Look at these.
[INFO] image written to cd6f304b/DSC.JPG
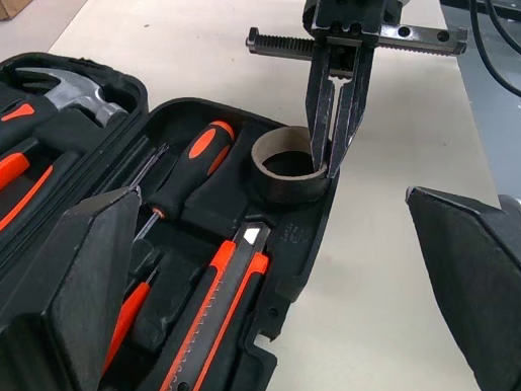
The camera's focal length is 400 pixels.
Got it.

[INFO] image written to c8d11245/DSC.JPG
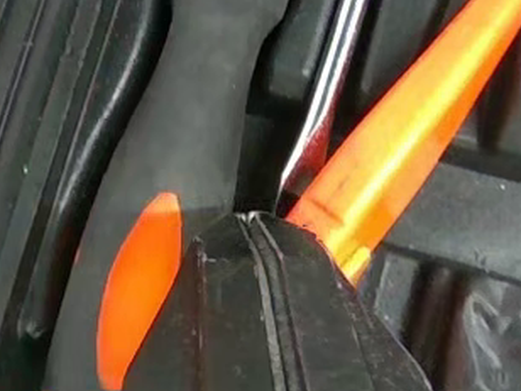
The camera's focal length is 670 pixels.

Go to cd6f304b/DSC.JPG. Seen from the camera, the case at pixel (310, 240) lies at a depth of 225 mm.
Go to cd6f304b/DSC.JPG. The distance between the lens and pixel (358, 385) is 203 mm.
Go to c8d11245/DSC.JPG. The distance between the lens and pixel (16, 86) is 109 mm.
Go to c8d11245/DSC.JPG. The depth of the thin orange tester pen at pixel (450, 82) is 105 mm.
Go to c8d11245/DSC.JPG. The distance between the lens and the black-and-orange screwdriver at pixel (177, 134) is 109 mm.
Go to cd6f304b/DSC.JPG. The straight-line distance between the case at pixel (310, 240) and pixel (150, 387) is 108 mm.
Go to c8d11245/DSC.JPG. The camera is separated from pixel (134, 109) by 117 mm.
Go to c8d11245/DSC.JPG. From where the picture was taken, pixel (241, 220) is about 96 mm away.
